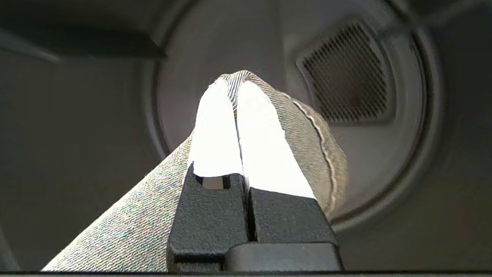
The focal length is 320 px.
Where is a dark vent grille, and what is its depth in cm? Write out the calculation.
Pixel: (345, 72)
Edges: (330, 35), (365, 121)
Span in the image = √((365 − 330)² + (121 − 35)²) = 93 px
Actual span ≈ 19.9 cm
Depth = focal length × actual span / span in the image = 320 × 19.9 / 93 = 68.5 cm
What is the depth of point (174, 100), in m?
0.844
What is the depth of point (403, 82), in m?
0.628
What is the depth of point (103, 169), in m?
0.656
